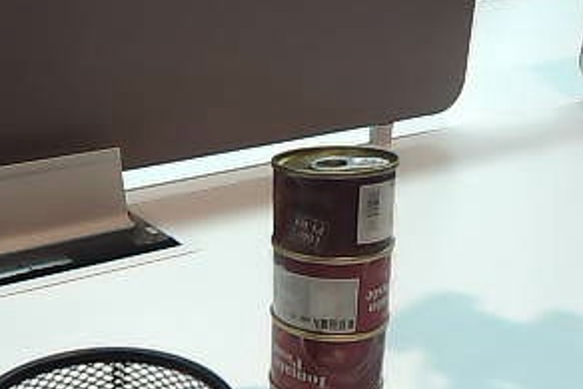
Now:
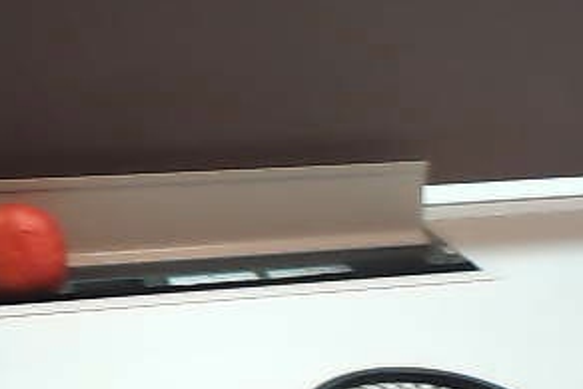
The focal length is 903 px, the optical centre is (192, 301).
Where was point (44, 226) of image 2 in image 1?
out of view
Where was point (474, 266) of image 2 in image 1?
[175, 241]
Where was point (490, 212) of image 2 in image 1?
[188, 188]
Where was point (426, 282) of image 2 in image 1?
[131, 264]
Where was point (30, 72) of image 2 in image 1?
out of view
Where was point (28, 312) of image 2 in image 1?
out of view
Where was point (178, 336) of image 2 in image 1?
out of view
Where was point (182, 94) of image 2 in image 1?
out of view
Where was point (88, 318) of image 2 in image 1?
out of view
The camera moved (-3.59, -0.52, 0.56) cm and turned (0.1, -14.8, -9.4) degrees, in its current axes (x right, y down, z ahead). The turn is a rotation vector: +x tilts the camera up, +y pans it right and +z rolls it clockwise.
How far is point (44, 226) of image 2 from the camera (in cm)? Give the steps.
In image 1: out of view, so can't triangulate
Depth by eye ≈ 60.0 cm
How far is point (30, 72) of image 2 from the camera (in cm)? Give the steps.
In image 1: out of view, so can't triangulate
Depth by eye ≈ 64.9 cm
